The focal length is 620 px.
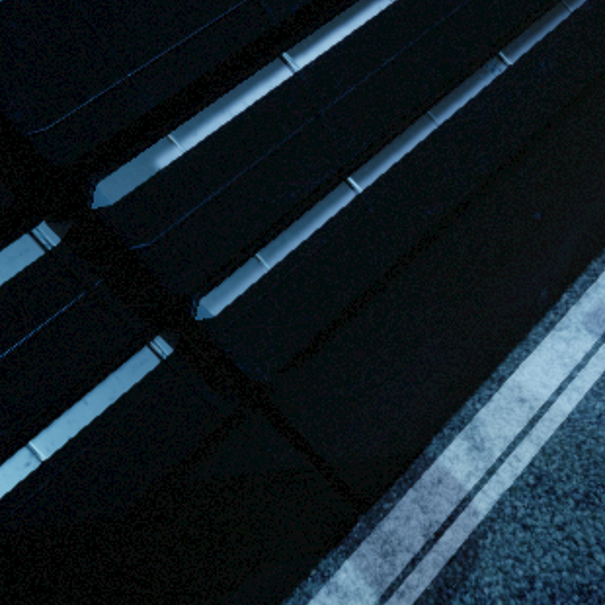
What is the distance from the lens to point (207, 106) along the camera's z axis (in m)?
3.31

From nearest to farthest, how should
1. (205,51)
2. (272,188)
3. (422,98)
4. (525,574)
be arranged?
(205,51), (272,188), (422,98), (525,574)

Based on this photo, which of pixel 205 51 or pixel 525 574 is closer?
pixel 205 51

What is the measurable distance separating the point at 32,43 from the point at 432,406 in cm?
437

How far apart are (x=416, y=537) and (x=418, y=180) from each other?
3.20 meters

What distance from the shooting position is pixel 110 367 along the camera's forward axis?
3805mm

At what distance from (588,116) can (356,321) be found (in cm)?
290

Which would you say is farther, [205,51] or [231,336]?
[231,336]

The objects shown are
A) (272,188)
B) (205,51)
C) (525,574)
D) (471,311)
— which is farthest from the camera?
(471,311)

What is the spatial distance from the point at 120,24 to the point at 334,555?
474cm

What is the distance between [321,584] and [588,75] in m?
4.91

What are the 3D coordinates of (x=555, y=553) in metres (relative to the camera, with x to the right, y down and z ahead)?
(2.03, 1.99, 4.98)

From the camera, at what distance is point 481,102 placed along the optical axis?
4.17m

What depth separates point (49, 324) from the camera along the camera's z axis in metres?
3.36

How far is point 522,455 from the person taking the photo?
557 cm

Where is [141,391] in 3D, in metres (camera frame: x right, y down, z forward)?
(-0.85, 0.46, 3.81)

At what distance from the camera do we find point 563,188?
18.0ft

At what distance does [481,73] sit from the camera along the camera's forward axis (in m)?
4.13

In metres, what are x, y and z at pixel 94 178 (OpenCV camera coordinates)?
(-0.99, -0.63, 3.28)

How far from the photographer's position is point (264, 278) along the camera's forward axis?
389 cm

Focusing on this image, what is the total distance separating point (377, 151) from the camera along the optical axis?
402 cm

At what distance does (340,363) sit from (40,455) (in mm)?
2043

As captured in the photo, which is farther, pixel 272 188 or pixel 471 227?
pixel 471 227
